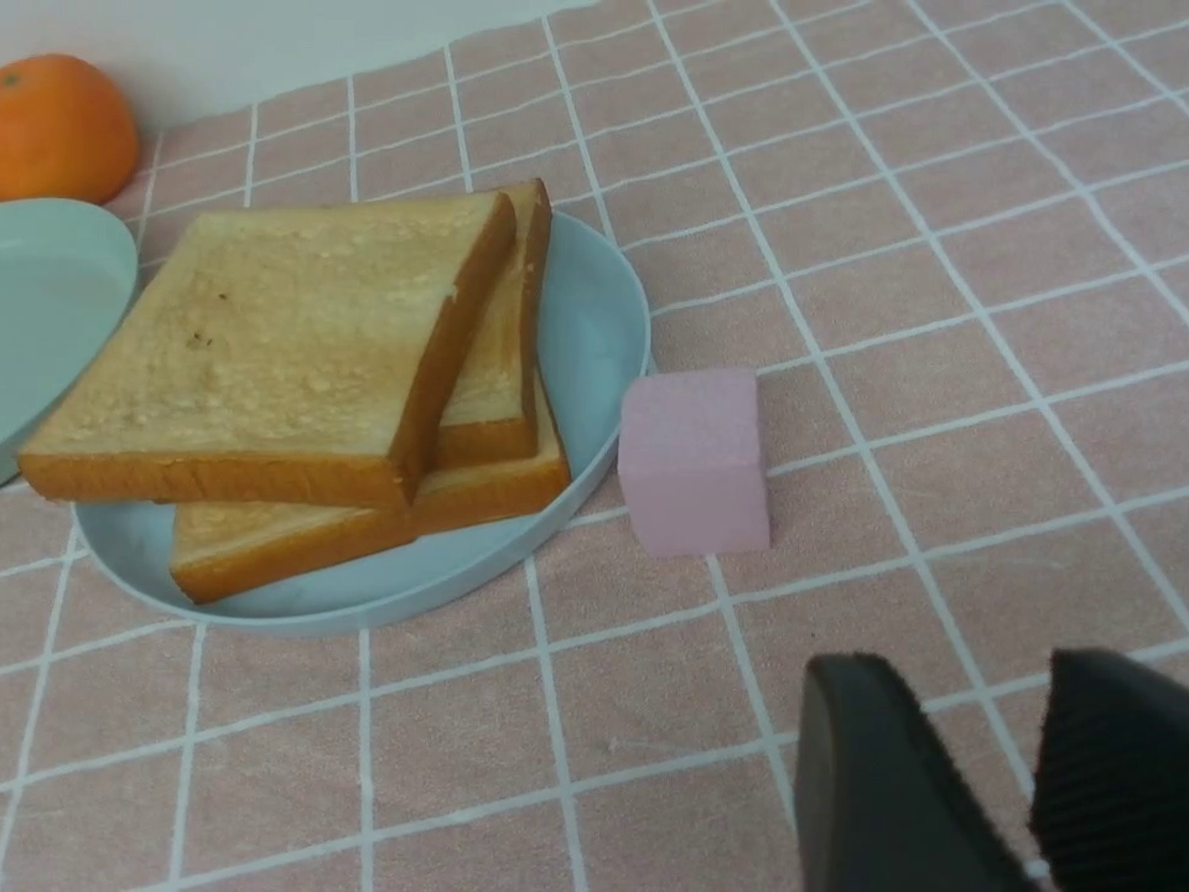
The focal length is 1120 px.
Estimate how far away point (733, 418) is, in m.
0.279
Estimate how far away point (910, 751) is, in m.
0.089
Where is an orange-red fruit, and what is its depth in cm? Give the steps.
Pixel: (43, 122)
Edges: (44, 195), (46, 54)
Size in pixels = sqrt((46 - 44)^2 + (195 - 54)^2) = 141 px
Actual size: about 6.4 cm
Distance = focal length * actual size / size in pixels = 1120 * 6.4 / 141 = 50.8 cm
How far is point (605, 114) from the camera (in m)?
0.463
